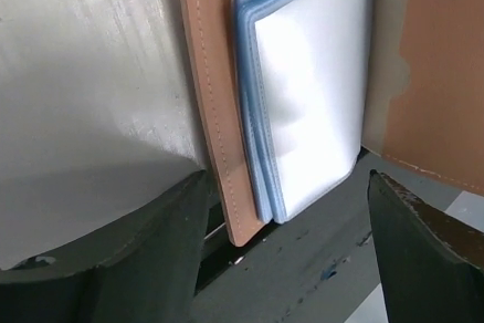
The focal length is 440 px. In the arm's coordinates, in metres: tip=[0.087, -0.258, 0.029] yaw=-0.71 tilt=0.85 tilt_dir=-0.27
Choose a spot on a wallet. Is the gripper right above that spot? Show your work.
Wallet: pixel (476, 28)
Spot straight below the gripper: (262, 165)
Error right in the image ≈ 0.062 m
Error up in the image ≈ 0.046 m
Image right, in the arm's axes = (cos(yaw), sin(yaw)) = (cos(-0.71), sin(-0.71)) = (0.758, -0.652)
Image up, in the arm's axes = (-sin(yaw), cos(yaw)) = (0.652, 0.758)
Move = error right * image right + error up * image up = 0.062 * (0.758, -0.652) + 0.046 * (0.652, 0.758) = (0.077, -0.006) m
Goal = tip + move = (0.087, -0.258) + (0.077, -0.006) = (0.164, -0.264) m
Distance to move = sqrt(0.077^2 + (-0.006)^2) = 0.077 m
Lined up (within 0.02 m)? 0.077 >= 0.02, so no
